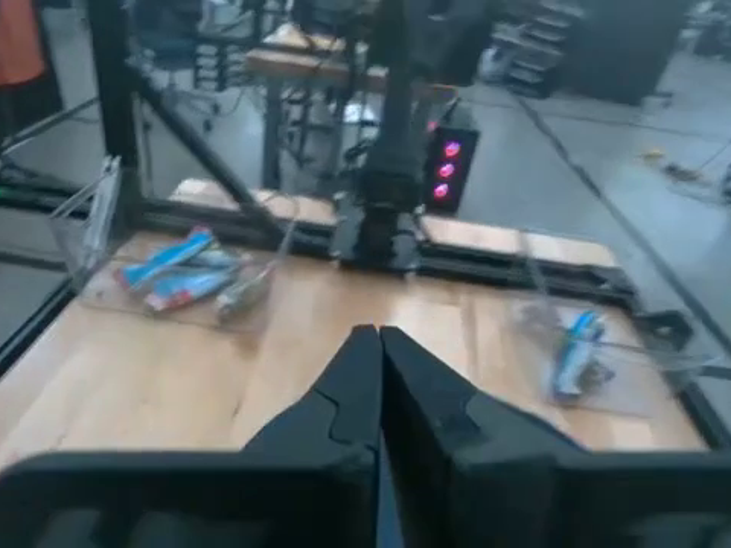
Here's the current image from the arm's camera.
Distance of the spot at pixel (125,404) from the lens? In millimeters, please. Along the camera's viewing axis, the spot at pixel (125,404) is 455 mm out.
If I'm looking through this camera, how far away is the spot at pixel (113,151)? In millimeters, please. The scene depth at the spot at pixel (113,151) is 648 mm.
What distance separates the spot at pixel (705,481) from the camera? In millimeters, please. Along the camera's viewing axis, the spot at pixel (705,481) is 35 mm out.
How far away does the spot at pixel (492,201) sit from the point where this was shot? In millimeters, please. The camera sees the spot at pixel (492,201) at a depth of 3030 mm.
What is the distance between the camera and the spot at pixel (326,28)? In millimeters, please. Looking through the camera, the spot at pixel (326,28) is about 354 mm away.
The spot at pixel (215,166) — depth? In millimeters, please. The spot at pixel (215,166) is at a depth of 652 mm.
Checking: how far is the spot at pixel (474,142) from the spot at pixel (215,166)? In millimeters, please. In the real scene, the spot at pixel (474,142) and the spot at pixel (215,166) are separated by 2267 mm, point to point.
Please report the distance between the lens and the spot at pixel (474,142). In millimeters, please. The depth of the spot at pixel (474,142) is 2699 mm.
